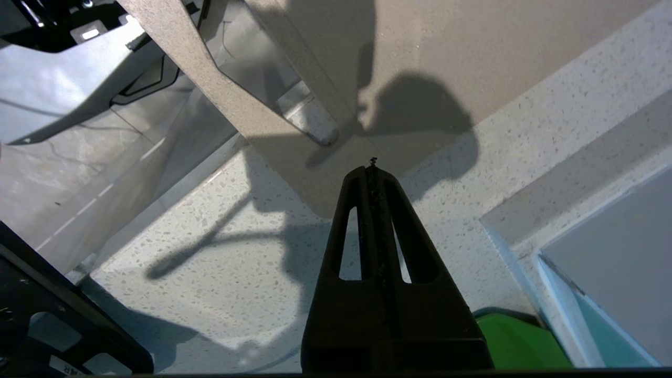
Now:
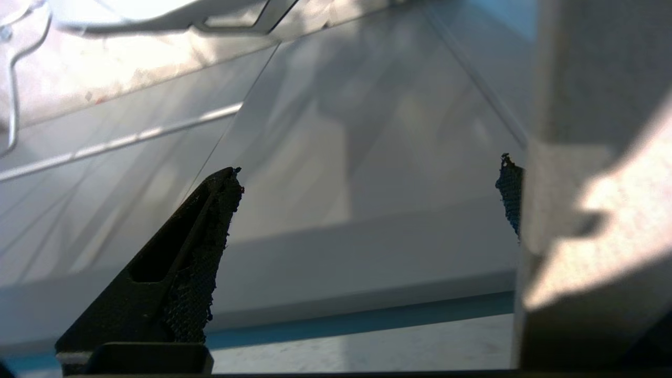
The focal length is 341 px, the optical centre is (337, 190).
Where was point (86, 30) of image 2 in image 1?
[30, 140]
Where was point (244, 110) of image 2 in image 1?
[169, 136]
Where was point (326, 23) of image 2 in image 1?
[224, 60]
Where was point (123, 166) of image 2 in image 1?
[91, 213]
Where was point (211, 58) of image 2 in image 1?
[145, 126]
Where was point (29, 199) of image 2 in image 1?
hidden
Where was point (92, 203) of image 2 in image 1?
[73, 241]
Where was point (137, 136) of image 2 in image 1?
[99, 196]
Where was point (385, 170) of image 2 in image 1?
hidden
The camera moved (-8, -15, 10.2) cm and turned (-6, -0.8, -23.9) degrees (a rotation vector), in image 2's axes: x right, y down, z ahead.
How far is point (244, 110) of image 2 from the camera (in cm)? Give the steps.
In image 1: (169, 136)
Lens distortion: small
Without the rotation = (169, 136) rotated by (6, 0.8, 23.9) degrees = (214, 35)
Parallax in y = 35 − 110 = -75 px
Pixels from centre = 35 − 190 = -155 px
Depth = (focal length × move down − pixels from centre × move ahead) ÷ parallax = (341 × (-15) − (-155) × 10.2) ÷ (-75) = (-5115 − (-1581)) ÷ (-75) = -3534 ÷ (-75) = 47.1 cm
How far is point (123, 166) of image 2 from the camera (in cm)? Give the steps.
In image 1: (91, 213)
Lens distortion: small
Without the rotation = (91, 213) rotated by (6, 0.8, 23.9) degrees = (114, 77)
Parallax in y = 77 − 166 = -89 px
Pixels from centre = 77 − 190 = -113 px
Depth = (focal length × move down − pixels from centre × move ahead) ÷ parallax = (341 × (-15) − (-113) × 10.2) ÷ (-89) = (-5115 − (-1152.6)) ÷ (-89) = -3962.4 ÷ (-89) = 44.5 cm
